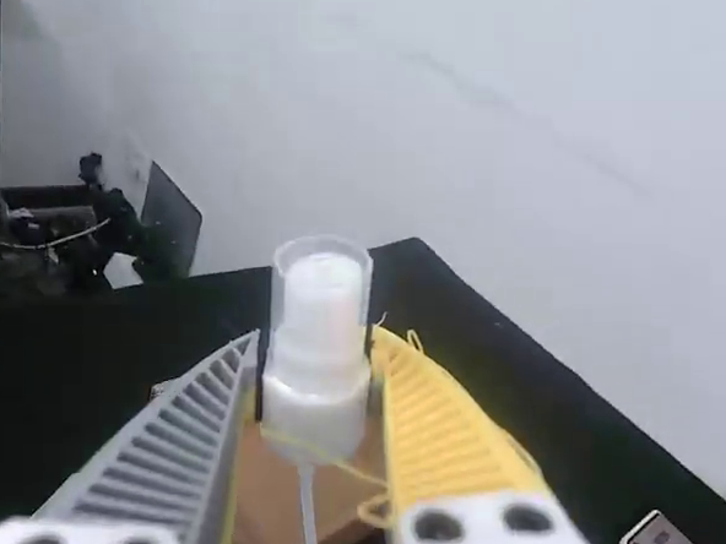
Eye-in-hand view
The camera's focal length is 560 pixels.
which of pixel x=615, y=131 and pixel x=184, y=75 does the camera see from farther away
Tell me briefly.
Comparing pixel x=615, y=131 with pixel x=184, y=75, the object at greater depth is pixel x=184, y=75.

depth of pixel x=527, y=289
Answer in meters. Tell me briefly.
The camera sees pixel x=527, y=289 at a depth of 0.628m.

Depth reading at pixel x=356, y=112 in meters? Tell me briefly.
The estimated depth of pixel x=356, y=112 from the camera is 0.743m.

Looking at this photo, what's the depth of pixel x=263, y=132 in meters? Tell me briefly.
Pixel x=263, y=132 is at a depth of 0.892m.

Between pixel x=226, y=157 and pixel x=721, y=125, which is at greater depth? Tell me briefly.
In this photo, of pixel x=226, y=157 and pixel x=721, y=125, the more distant one is pixel x=226, y=157.

